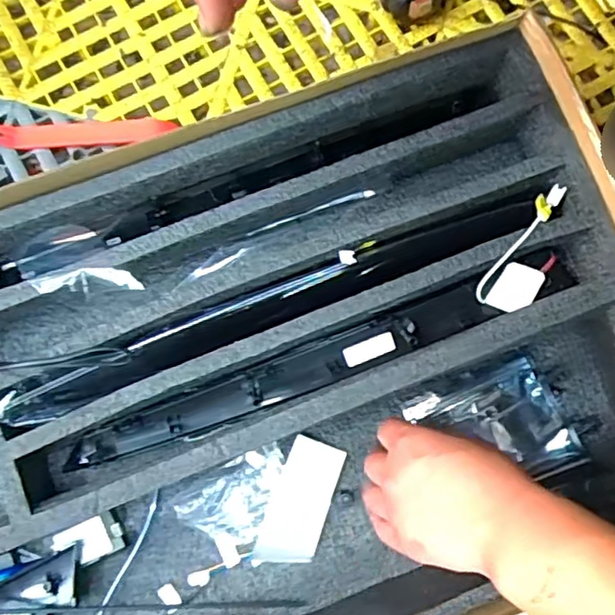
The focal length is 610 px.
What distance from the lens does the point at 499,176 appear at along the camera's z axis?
47.8cm

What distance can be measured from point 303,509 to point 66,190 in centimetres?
31.8

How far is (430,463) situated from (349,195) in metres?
0.217

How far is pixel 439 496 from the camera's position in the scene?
14.94 inches

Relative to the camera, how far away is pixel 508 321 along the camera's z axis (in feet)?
1.491

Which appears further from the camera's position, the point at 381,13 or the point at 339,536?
the point at 381,13

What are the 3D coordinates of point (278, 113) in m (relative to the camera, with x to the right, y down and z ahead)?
(-0.022, -0.150, 0.479)

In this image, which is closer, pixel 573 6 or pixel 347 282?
pixel 347 282

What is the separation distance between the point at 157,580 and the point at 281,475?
0.135m

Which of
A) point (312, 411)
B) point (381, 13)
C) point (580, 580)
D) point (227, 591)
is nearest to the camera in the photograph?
point (580, 580)

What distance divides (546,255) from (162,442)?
34.0 centimetres

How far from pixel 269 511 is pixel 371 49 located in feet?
1.532

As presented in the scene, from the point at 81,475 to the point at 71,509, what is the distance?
0.053 metres

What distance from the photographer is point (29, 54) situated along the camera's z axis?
2.147 ft

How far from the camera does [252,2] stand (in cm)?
65.8

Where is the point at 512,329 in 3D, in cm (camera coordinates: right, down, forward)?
(15.2, 1.6, 45.2)

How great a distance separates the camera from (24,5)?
2.194 ft

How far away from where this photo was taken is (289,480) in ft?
1.715

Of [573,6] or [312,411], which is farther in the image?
[573,6]

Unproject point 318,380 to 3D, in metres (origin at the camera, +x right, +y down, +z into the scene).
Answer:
(0.009, 0.058, 0.482)

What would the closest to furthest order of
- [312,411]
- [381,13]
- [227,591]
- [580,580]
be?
[580,580] → [312,411] → [227,591] → [381,13]

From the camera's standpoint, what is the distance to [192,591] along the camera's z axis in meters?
0.502

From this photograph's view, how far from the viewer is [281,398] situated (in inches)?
18.86
